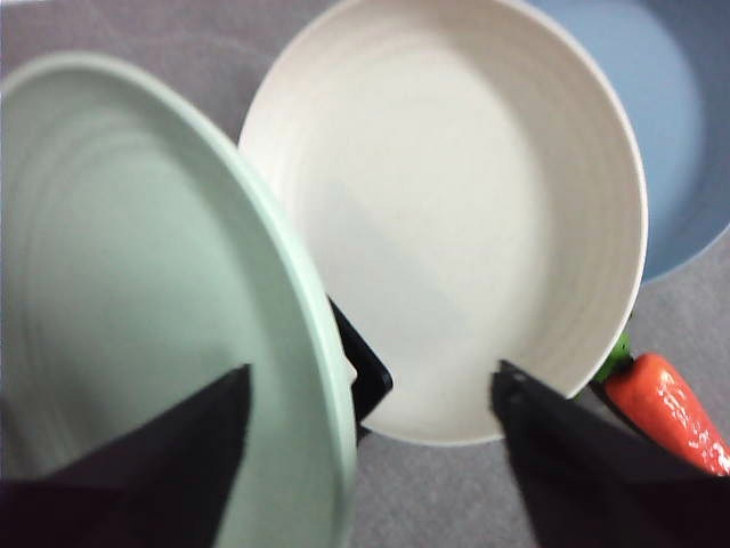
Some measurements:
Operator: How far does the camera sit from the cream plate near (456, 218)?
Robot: 0.236 m
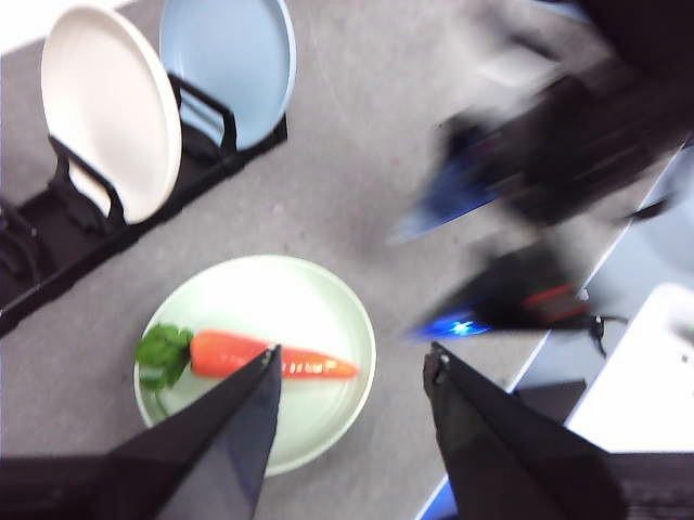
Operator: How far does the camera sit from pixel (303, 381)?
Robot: 0.426 m
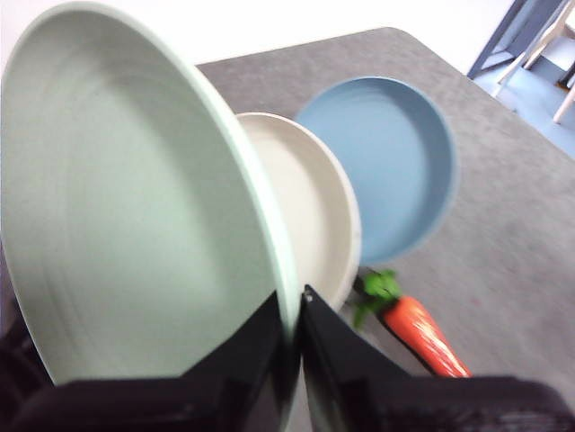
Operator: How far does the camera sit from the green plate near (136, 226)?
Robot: 0.183 m
